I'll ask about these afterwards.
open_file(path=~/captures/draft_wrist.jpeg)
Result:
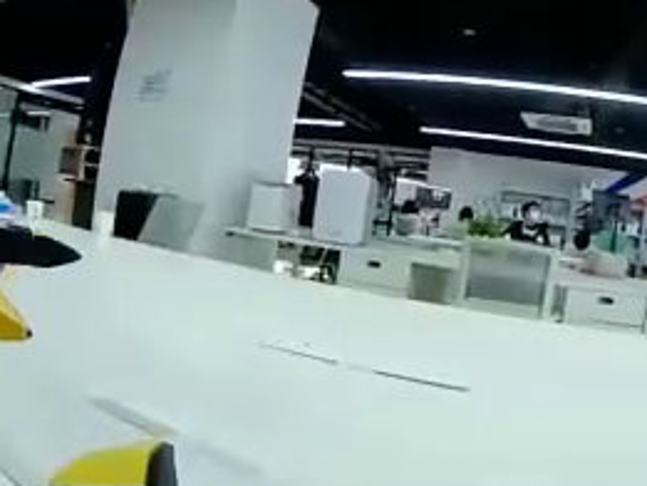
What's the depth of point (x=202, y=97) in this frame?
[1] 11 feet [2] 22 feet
1

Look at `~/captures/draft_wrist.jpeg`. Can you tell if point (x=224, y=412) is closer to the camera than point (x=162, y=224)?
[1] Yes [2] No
1

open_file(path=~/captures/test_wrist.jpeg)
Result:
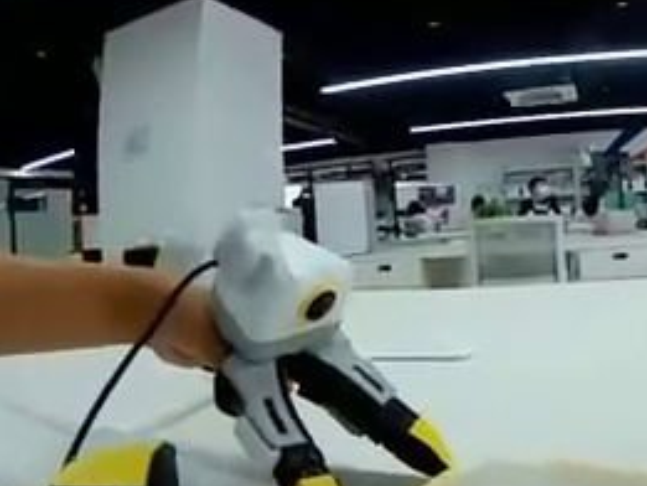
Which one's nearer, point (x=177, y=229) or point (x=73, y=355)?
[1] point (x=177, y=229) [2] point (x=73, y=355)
2

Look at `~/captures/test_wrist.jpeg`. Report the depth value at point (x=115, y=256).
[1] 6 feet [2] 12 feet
2

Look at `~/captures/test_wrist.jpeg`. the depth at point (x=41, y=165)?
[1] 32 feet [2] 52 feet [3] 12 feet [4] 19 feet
4

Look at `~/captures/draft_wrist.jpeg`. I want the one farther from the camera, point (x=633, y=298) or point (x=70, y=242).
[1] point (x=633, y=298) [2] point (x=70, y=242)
1

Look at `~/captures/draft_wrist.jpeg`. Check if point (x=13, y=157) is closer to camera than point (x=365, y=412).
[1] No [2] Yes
1

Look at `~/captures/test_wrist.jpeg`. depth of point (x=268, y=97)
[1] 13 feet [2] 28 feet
1

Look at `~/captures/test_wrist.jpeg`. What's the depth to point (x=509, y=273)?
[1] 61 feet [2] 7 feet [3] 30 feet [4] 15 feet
2

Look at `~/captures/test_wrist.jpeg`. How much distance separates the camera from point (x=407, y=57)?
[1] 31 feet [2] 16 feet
2

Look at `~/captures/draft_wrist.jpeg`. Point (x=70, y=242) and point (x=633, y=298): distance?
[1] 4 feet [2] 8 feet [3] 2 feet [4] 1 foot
2

